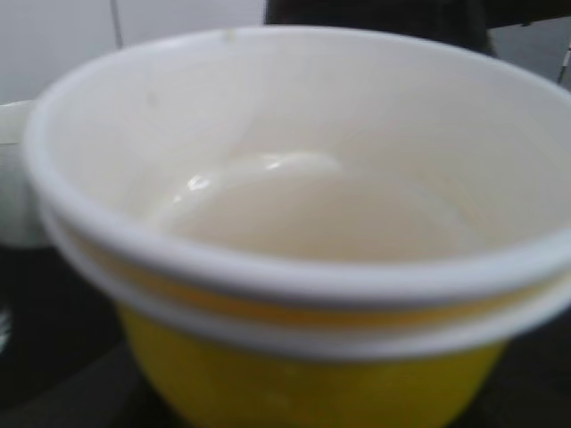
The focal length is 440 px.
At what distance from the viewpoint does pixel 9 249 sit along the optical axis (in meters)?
0.32

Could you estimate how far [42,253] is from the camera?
32.3 cm

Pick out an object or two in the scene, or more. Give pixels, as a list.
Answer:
- cup [294,268]

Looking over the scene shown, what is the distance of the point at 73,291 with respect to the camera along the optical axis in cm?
29.5

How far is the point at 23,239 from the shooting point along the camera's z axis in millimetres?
321

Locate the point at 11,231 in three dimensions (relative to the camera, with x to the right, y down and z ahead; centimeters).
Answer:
(-19.4, 2.3, 31.3)

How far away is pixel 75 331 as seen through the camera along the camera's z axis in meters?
0.27

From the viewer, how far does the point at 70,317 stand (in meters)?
0.28

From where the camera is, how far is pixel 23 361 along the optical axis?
25.1 centimetres

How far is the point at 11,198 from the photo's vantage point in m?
0.31
